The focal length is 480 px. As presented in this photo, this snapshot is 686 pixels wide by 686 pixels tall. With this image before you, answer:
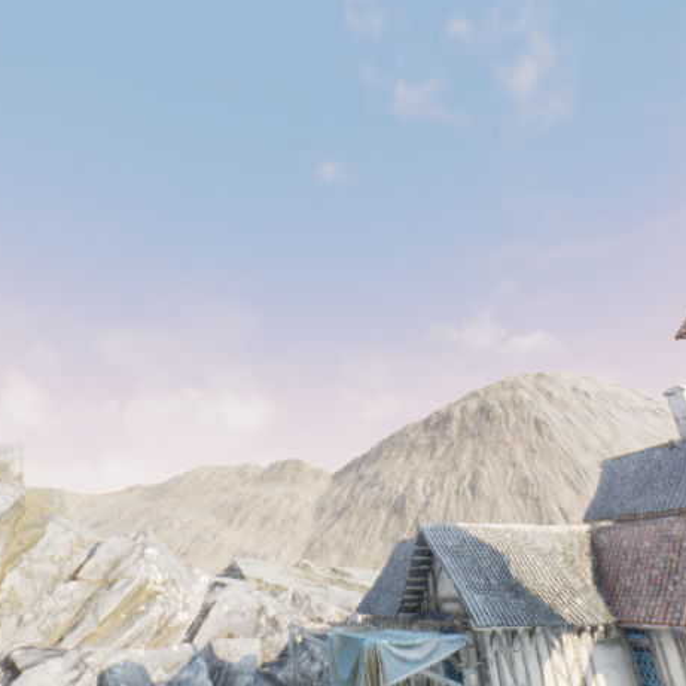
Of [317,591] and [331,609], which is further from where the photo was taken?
[317,591]

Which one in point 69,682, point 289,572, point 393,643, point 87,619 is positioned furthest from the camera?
point 289,572

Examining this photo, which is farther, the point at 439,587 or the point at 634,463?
the point at 634,463

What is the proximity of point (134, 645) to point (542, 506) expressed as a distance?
221ft

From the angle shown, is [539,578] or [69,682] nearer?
[539,578]

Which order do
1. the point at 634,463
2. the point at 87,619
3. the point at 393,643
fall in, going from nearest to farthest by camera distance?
the point at 393,643 → the point at 87,619 → the point at 634,463

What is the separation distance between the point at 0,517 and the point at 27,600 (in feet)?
15.3

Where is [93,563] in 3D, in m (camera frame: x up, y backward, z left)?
(-11.84, -25.52, 13.62)

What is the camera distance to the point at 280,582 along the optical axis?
36.8 metres

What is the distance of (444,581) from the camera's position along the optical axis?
57.9 feet

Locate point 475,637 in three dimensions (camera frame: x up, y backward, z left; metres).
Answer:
(-8.93, -15.38, -3.94)

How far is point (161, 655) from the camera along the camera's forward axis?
21.3 meters

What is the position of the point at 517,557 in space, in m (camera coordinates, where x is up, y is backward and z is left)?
(-7.62, -18.03, -6.12)

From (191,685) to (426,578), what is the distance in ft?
36.0

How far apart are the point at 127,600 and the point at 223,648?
17.5 feet

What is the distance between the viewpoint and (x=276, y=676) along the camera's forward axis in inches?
914

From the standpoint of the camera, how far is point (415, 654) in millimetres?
14504

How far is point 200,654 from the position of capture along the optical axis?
2183 centimetres

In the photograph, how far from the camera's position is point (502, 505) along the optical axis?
7880cm

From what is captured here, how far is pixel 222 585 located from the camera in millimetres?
28182

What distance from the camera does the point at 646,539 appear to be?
1787cm

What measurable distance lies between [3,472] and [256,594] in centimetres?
1655

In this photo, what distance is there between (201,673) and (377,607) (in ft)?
26.1
